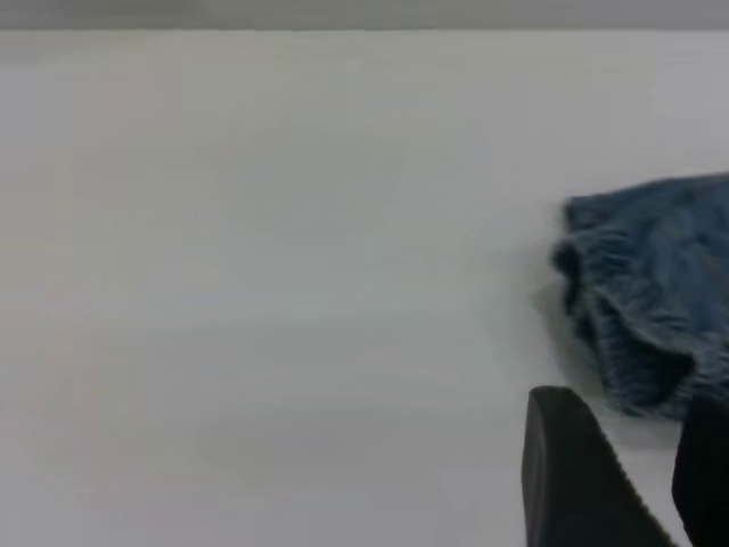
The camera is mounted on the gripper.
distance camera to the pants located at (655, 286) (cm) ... 51
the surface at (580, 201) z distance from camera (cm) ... 57
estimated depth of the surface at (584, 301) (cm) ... 50
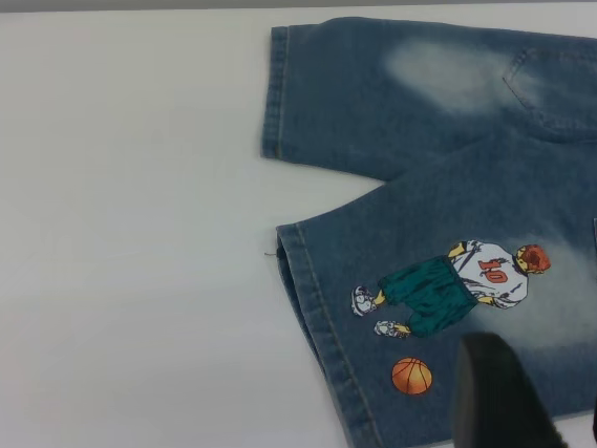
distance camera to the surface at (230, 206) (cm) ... 53
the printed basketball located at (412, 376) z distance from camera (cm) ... 45
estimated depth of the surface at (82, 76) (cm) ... 61
